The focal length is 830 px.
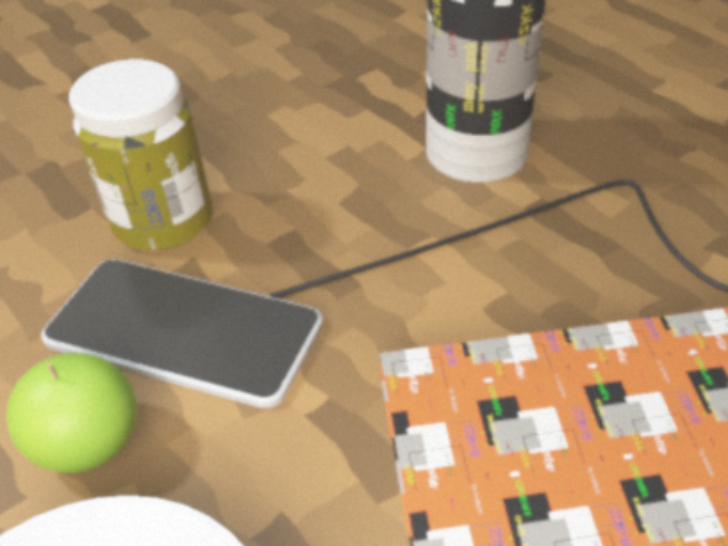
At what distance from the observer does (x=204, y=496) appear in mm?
423

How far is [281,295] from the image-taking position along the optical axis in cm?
51.6

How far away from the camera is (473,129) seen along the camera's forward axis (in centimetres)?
55.9

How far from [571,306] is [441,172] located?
153 millimetres

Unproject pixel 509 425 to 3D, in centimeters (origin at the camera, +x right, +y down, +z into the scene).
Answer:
(7.4, 7.7, 41.5)

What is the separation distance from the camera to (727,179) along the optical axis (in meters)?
0.58

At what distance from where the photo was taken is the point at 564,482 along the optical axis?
39.0cm

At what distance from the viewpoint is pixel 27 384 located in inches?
16.22

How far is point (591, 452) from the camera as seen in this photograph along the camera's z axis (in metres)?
0.40

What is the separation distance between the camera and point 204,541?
0.37 meters

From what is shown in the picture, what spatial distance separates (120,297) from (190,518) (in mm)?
186

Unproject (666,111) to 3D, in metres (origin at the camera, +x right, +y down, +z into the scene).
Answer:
(0.240, -0.128, 0.643)

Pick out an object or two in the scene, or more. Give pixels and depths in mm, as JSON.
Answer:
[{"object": "phone", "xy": [188, 330], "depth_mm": 492}, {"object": "jar", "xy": [141, 154], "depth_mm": 494}, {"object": "book", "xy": [637, 482], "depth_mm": 387}]
